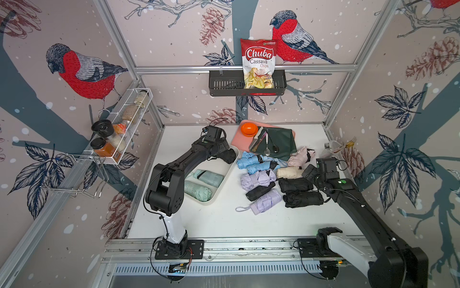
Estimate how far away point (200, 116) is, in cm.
123.6
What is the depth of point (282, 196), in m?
0.889
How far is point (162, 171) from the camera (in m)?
0.500
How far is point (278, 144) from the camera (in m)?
1.101
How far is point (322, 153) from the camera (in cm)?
102.6
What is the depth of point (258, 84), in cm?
87.1
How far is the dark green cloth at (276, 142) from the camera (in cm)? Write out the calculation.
Opposite edges: (258, 136), (295, 147)
Physical size ≈ 24.0 cm
Size in pixels = √((295 - 258)² + (147 - 136)²) = 39 px
Focal length ≈ 170 px
Depth = focal length × physical size / size in pixels = 170 × 24.0 / 39 = 104.6 cm
